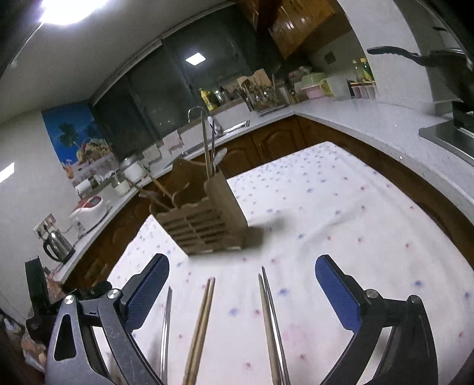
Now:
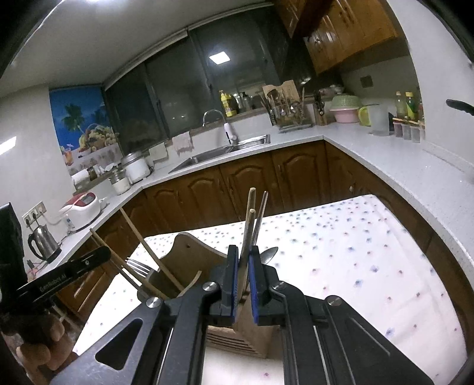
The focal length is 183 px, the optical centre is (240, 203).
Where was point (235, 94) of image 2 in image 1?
[216, 90]
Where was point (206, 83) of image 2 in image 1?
[186, 84]
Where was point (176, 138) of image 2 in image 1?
[166, 138]
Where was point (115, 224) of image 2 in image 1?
[122, 219]
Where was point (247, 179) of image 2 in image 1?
[233, 161]
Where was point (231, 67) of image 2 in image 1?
[207, 66]
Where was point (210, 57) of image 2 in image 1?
[186, 60]
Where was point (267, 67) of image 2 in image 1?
[239, 61]
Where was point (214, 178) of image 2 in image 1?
hidden
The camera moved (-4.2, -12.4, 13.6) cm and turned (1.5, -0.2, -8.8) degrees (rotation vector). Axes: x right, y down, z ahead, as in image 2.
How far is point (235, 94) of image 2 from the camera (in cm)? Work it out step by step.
Same point in image 1: (216, 90)
Lens distortion: too large to triangulate
Estimated depth: about 153.5 cm
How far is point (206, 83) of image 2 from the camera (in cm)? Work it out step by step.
Same point in image 1: (186, 84)
Lens distortion: too large to triangulate
Estimated depth: about 152.0 cm
